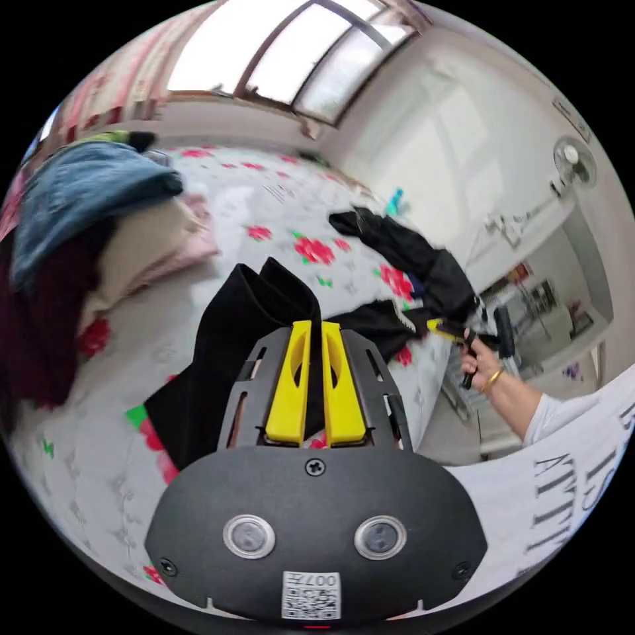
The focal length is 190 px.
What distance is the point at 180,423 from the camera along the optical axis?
0.210 meters

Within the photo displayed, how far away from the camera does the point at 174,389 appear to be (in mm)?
233
